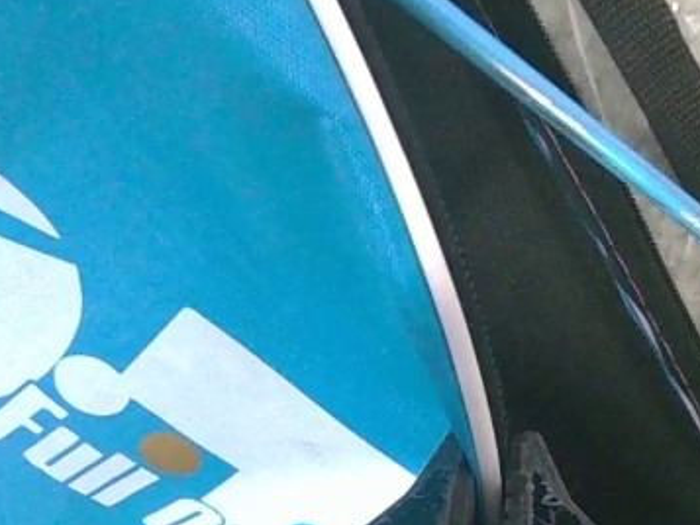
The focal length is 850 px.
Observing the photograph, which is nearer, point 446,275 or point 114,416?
point 446,275

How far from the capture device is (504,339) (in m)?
0.218

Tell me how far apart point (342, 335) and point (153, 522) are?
0.236ft

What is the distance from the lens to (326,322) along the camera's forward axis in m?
0.184

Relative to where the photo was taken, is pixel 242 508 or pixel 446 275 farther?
pixel 242 508

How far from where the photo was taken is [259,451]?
0.203 metres

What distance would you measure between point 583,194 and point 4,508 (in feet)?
0.517

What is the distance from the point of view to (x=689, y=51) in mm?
203

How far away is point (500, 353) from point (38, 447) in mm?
111

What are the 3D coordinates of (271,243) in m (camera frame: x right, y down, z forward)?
(-0.015, -0.003, 0.181)

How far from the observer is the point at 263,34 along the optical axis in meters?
0.166

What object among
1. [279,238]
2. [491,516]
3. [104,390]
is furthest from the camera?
[104,390]

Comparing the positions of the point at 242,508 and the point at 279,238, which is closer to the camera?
the point at 279,238

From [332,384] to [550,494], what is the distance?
91 millimetres

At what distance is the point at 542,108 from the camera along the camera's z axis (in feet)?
0.630

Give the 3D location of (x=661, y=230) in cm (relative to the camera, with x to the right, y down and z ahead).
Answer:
(8.1, -0.9, 21.3)

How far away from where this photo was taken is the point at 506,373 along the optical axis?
220mm

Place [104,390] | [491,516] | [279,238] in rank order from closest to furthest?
[491,516]
[279,238]
[104,390]

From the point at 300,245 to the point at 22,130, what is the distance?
0.193ft

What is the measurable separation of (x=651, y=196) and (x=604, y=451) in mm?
76

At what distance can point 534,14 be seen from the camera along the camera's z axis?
199mm

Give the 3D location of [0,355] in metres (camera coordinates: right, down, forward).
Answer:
(-0.074, 0.021, 0.204)

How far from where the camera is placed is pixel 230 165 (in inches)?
7.04
